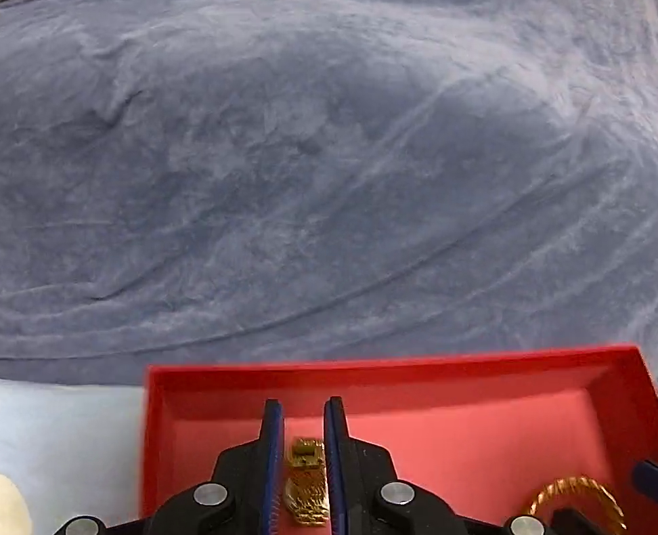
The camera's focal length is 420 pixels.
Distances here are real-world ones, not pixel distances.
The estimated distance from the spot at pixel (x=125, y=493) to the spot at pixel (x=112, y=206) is 52.4 cm.
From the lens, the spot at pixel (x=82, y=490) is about 13.5 cm away.
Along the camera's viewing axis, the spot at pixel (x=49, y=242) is 58.6 cm out.
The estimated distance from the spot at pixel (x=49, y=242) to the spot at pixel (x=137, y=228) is 17.4 cm.
